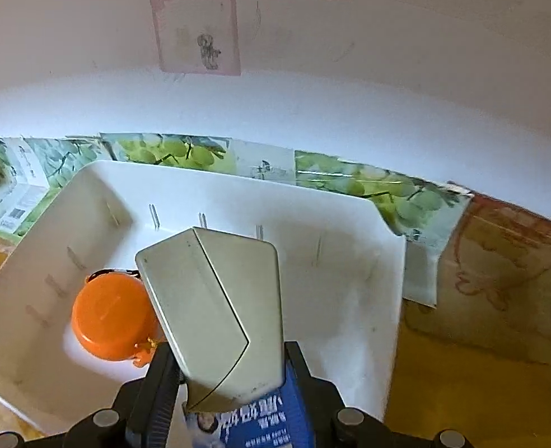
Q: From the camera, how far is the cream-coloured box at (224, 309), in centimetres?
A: 10.3
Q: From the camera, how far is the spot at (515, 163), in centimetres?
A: 23.0
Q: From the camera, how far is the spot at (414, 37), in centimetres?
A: 19.8
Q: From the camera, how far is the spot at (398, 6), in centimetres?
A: 18.5
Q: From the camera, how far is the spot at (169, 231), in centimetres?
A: 36.4
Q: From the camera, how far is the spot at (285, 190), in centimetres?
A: 28.8
